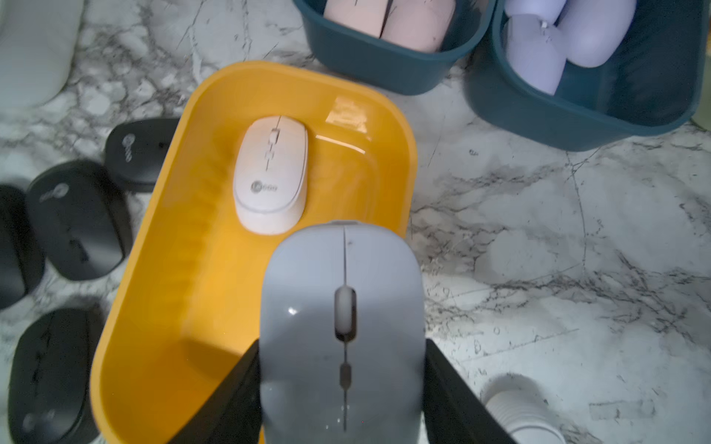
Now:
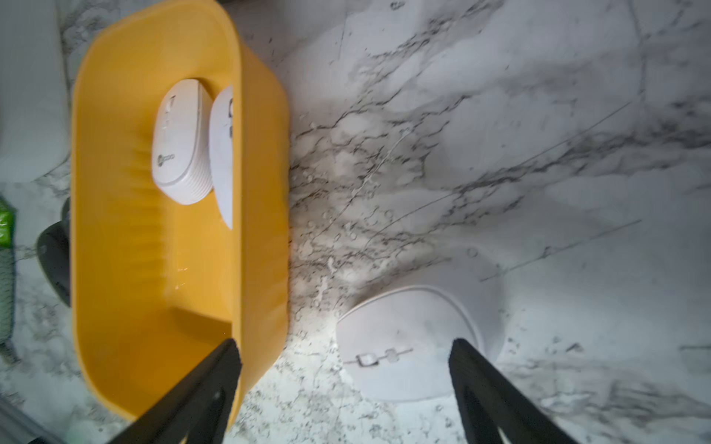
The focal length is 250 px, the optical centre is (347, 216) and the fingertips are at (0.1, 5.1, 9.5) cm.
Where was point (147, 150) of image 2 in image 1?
[225, 167]
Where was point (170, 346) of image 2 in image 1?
[176, 382]
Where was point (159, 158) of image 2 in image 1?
[256, 184]
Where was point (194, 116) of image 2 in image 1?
[301, 160]
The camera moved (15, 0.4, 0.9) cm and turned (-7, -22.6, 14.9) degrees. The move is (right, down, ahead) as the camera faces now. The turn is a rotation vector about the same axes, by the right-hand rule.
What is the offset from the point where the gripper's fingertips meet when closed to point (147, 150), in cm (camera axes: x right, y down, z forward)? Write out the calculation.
In image 1: (225, 167)
Lens distortion: small
Corrected for the turn = (225, 167) rotated by (7, 22.6, -14.9) degrees = (319, 160)
Disparity in x = 319 − 147 = 172 px
Pixels from centre = 319 − 347 = -28 px
Depth = (focal length × move right − pixels from centre × move ahead) ÷ disparity = (250 × 15 − (-28) × 0.9) ÷ 172 = (3750 − (-25.2)) ÷ 172 = 3775.2 ÷ 172 = 21.9 cm
Right of the camera ≈ -17.5 cm
Down from the camera ≈ -5.4 cm
Offset = (right, down, depth) − fingertips = (-17.5, -5.4, 21.9) − (0.1, 5.1, 9.5) = (-17.6, -10.5, 12.4) cm
If I closed now, would that point be between the fingertips? no
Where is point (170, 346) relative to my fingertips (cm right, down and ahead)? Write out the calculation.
In image 1: (176, 382)
Lens distortion: small
Corrected for the turn = (176, 382) rotated by (7, 22.6, -14.9) degrees = (334, 343)
Disparity in x = 334 − 170 = 164 px
Pixels from centre = 334 − 347 = -13 px
Depth = (focal length × move right − pixels from centre × move ahead) ÷ disparity = (250 × 15 − (-13) × 0.9) ÷ 164 = (3750 − (-11.7)) ÷ 164 = 3761.7 ÷ 164 = 22.9 cm
Right of the camera ≈ -16.2 cm
Down from the camera ≈ 11.2 cm
Offset = (right, down, depth) − fingertips = (-16.2, 11.2, 22.9) − (0.1, 5.1, 9.5) = (-16.3, 6.1, 13.4) cm
If I closed now, would that point be between the fingertips? no
